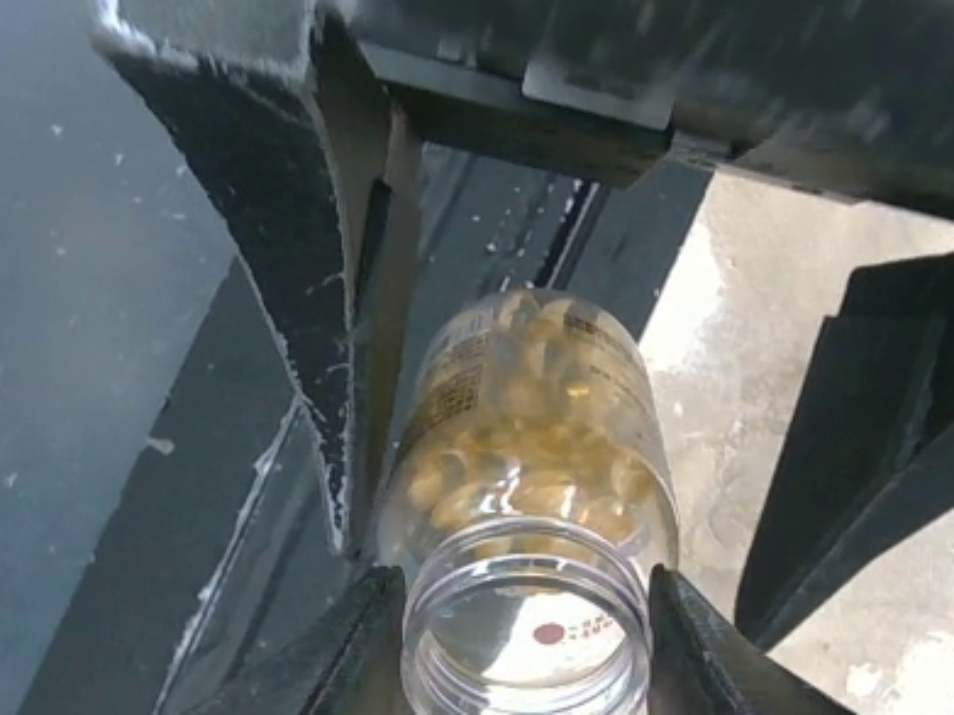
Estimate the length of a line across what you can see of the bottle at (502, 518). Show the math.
Real span ≈ 4.9 cm
Endpoints: (387, 493), (675, 557)
Apparent span = √((675 - 387)² + (557 - 493)²) = 295 px
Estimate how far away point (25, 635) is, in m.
0.349
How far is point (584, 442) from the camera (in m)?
0.152
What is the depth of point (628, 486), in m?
0.151
